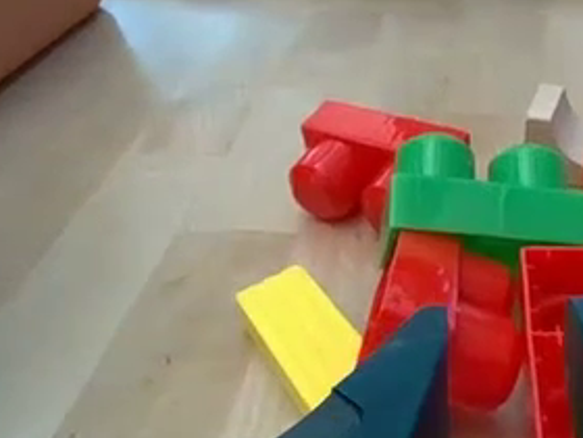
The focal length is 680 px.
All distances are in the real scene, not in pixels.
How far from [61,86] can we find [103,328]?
0.195 m

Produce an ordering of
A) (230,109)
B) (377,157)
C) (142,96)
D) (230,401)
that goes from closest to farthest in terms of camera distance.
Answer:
(230,401)
(377,157)
(230,109)
(142,96)

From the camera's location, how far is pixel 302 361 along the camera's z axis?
0.190 meters

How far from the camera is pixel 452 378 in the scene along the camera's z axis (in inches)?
6.26

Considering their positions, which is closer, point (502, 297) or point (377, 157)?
point (502, 297)

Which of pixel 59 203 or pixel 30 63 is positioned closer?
pixel 59 203

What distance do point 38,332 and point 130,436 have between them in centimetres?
6.0

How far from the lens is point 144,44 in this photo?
0.421m

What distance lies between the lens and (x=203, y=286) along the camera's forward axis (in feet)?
0.805

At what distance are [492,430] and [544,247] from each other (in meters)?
0.054

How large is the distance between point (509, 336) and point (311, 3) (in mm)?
330

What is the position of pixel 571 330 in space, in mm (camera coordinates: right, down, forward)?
(40, 16, 92)

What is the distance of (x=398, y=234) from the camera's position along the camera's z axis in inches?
7.51

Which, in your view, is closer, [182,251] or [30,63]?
[182,251]

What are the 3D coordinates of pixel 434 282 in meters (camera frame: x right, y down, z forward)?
(0.037, 0.017, 0.173)

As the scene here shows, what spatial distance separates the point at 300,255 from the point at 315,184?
1.03 inches

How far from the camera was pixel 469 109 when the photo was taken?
31.1 centimetres

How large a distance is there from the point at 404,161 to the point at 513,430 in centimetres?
8.7

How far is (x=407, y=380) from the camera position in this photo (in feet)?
0.251

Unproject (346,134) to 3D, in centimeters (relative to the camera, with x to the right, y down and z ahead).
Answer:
(2.1, -3.1, 25.0)

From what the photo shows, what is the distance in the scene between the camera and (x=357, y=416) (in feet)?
0.227

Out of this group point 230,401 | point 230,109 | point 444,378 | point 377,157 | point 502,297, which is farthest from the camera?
point 230,109

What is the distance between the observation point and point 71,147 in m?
0.338
